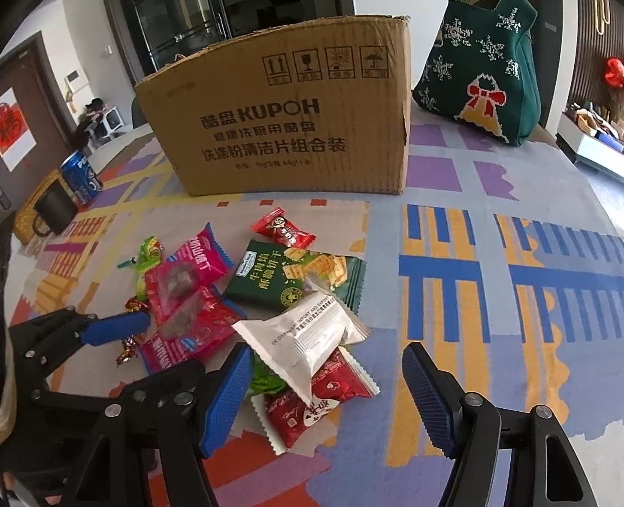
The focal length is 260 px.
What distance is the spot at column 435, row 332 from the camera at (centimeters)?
14.1 centimeters
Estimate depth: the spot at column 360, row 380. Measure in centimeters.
12.2 centimeters
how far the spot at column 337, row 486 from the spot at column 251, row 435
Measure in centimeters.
5.7 centimeters
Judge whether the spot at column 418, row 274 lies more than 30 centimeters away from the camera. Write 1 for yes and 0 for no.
0
